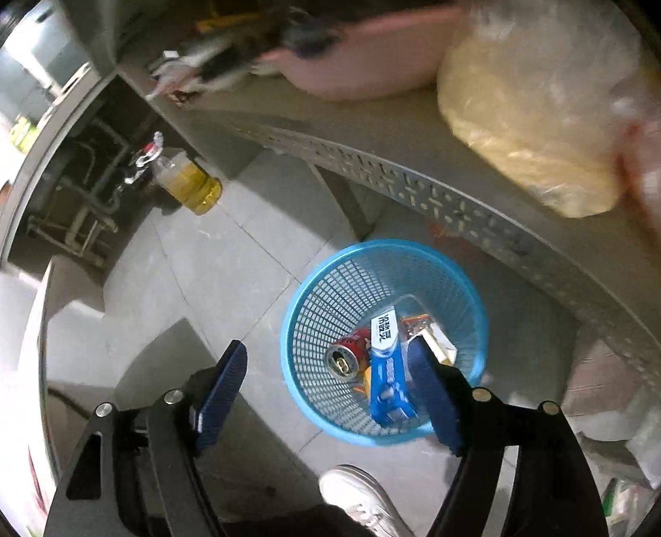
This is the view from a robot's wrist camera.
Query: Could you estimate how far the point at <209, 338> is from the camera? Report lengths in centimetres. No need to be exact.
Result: Estimated at 66cm.
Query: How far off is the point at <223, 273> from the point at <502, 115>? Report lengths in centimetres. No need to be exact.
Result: 76cm or so.
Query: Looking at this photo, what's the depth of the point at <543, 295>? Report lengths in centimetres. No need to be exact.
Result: The depth is 39cm.
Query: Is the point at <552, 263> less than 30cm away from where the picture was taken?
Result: Yes
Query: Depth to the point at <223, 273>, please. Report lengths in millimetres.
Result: I'd say 740mm.
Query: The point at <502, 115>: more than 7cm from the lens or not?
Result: Yes
